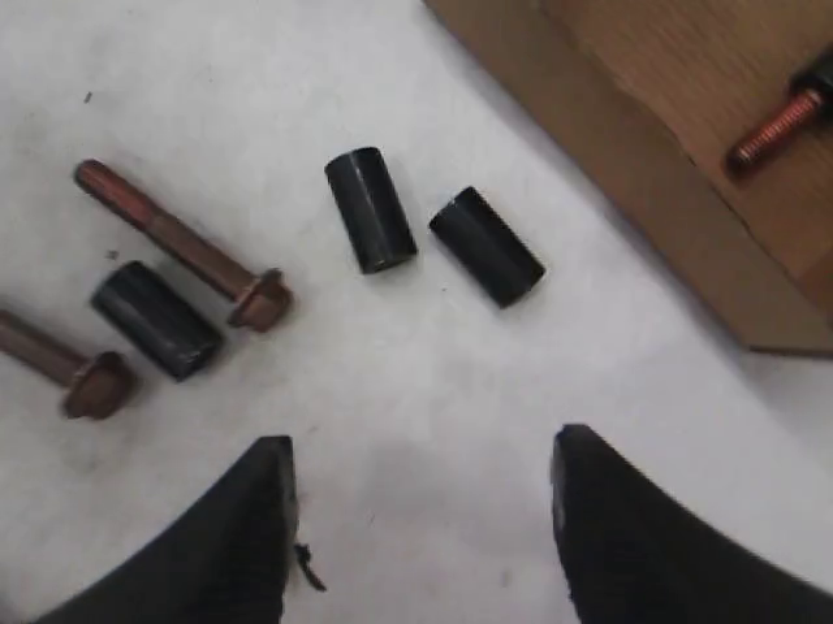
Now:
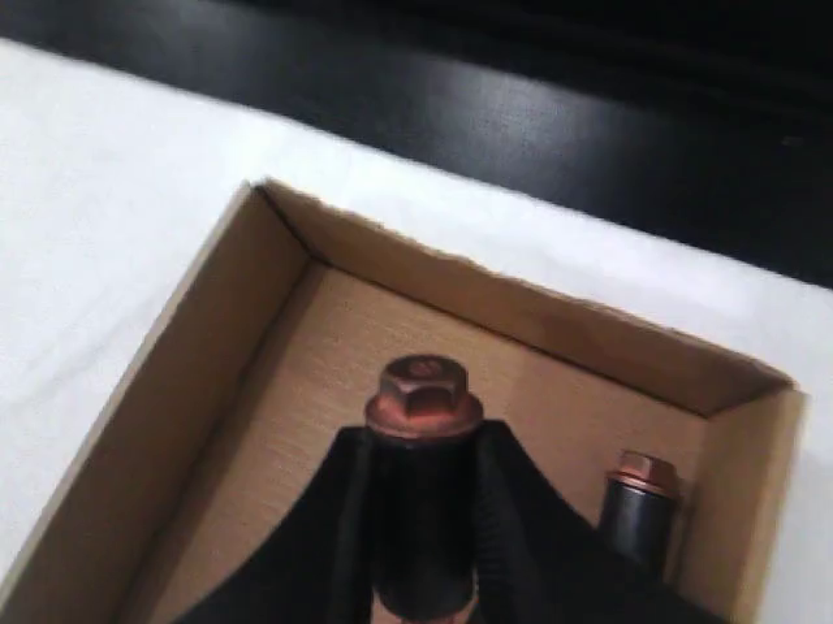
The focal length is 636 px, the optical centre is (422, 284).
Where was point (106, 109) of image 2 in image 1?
out of view
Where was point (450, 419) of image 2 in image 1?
moved
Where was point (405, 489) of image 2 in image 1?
moved
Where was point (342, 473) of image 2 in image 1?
on the gripper
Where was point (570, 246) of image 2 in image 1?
out of view
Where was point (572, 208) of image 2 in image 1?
out of view
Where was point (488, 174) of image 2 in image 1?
out of view
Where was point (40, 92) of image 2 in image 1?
out of view
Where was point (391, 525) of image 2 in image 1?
moved
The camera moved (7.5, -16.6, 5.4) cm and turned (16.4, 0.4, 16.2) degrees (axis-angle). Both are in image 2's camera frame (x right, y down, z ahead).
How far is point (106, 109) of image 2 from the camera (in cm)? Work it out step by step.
Same point in image 1: out of view, so can't triangulate
Depth by eye ≈ 26.5 cm
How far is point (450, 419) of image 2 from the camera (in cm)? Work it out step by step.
Same point in image 1: it moved, so can't triangulate
Depth by eye ≈ 10.3 cm
